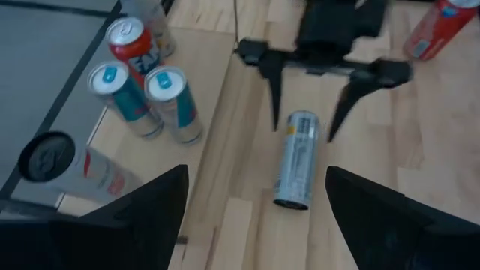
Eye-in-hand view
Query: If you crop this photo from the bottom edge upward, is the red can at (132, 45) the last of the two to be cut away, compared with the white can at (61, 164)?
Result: Yes.
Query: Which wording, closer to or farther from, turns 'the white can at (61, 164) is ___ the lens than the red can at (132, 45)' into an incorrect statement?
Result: Farther from.
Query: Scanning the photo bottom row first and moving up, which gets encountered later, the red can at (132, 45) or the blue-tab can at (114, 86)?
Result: The red can.
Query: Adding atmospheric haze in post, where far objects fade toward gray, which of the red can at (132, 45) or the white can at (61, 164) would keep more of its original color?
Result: The white can.
